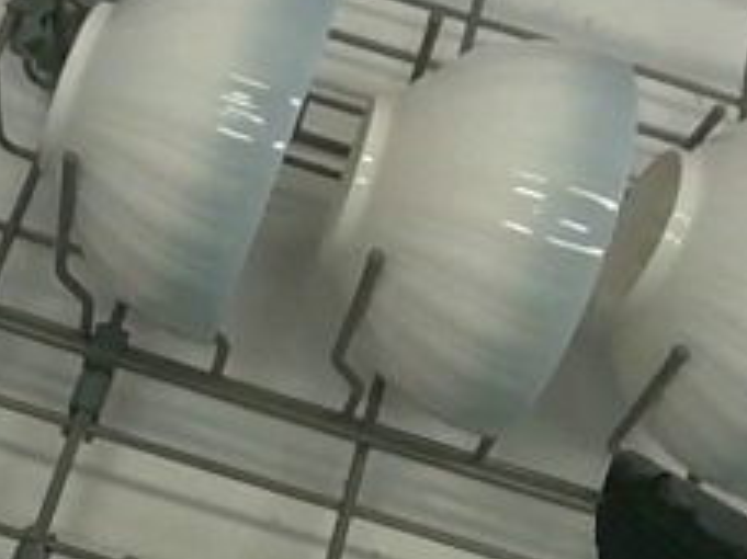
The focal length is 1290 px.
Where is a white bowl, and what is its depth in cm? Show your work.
Location: (488, 172)
Edge pixels: (415, 395), (532, 45)
Span in pixels = sqrt((532 - 415)**2 + (395 - 45)**2) = 369 px
Real span ~ 10.0 cm
Depth = focal length * real span / span in pixels = 1290 * 10.0 / 369 = 35.0 cm
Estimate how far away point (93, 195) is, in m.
0.342
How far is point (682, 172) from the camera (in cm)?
35.1
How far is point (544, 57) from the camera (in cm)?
34.6
